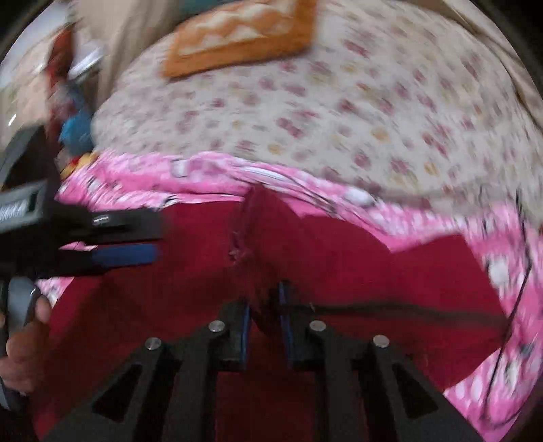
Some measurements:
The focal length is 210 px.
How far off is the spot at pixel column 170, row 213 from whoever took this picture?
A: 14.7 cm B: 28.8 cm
B
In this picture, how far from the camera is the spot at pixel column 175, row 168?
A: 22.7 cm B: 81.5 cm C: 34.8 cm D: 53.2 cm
C
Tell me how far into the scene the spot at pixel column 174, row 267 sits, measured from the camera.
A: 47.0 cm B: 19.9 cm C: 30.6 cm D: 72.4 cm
B
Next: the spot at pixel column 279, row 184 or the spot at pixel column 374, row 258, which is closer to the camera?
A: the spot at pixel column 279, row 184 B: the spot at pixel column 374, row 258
B
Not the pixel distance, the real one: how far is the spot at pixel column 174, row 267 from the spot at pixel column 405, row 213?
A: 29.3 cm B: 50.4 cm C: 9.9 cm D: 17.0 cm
A
